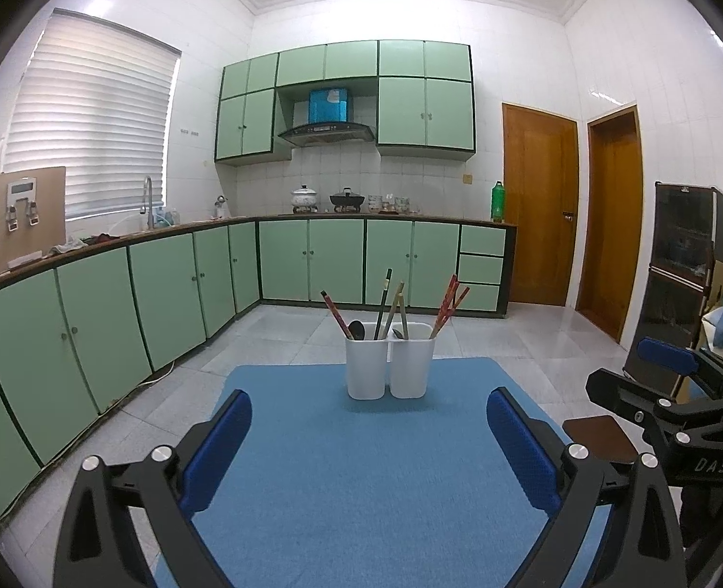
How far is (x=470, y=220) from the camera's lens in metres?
2.09

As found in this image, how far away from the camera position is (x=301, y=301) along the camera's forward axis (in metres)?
2.50

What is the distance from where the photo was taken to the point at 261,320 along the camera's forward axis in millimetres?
2189

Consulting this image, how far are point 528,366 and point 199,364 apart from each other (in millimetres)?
1949

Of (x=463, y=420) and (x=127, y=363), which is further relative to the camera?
(x=127, y=363)

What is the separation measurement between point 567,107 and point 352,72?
7.238ft

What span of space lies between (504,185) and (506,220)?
13.85 inches

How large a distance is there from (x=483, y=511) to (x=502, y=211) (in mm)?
2339

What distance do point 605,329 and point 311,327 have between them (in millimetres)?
2549

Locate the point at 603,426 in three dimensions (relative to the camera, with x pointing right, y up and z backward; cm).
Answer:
(80.3, -43.2, -65.1)

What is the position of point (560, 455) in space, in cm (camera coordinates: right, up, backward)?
(6.1, -4.9, -6.4)

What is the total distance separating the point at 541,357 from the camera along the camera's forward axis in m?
1.60

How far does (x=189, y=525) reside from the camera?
0.145ft

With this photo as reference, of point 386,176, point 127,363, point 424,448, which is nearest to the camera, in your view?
point 424,448

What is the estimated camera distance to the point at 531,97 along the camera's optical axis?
2.09 metres

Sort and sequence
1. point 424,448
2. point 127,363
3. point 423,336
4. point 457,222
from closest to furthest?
point 424,448 < point 423,336 < point 127,363 < point 457,222

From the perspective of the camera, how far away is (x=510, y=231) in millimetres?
2045

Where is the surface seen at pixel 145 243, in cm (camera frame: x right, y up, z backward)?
(-109.1, 26.4, -117.4)

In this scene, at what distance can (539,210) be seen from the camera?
2.44 metres

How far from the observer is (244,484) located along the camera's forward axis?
300mm

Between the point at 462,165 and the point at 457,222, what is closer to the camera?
the point at 457,222

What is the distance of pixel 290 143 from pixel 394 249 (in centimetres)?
148.7

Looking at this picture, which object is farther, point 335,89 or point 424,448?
point 335,89
